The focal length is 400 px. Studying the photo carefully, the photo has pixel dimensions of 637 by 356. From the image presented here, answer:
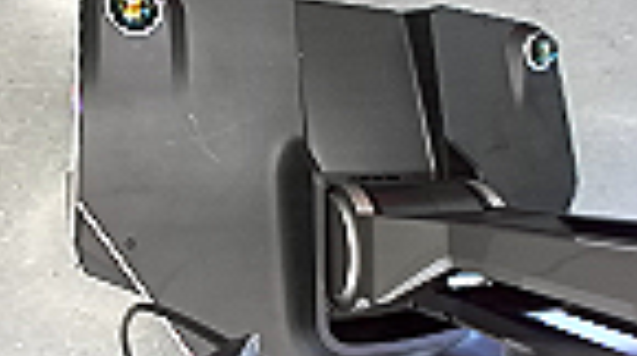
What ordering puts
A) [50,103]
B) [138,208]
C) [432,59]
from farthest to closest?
[50,103] > [432,59] > [138,208]

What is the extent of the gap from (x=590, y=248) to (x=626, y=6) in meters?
1.256

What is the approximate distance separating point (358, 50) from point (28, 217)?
1.880 feet

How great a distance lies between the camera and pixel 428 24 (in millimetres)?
543

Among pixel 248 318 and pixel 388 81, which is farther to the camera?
pixel 388 81

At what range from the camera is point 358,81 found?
524 mm

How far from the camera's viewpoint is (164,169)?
1.287ft

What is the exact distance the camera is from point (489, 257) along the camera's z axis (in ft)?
0.847

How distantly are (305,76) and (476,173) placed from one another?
0.254 m

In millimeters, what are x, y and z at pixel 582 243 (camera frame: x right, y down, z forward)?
(136, 34, 209)

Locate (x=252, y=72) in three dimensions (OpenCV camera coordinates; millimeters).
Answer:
(-72, -115, 432)

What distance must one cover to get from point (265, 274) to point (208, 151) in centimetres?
13.8

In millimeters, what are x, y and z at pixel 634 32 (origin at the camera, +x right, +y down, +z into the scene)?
(878, -404, 1119)

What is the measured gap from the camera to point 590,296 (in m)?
0.194

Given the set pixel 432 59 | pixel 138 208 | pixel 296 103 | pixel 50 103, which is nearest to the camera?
pixel 138 208

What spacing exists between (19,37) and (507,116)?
74.7cm

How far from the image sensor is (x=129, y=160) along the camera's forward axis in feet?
1.258

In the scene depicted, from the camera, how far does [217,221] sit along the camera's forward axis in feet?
1.304

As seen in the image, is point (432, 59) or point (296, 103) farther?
point (432, 59)

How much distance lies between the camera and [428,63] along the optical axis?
1.779 ft

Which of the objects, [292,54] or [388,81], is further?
[388,81]

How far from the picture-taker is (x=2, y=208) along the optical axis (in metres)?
0.614

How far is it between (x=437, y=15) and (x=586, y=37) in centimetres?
75.8
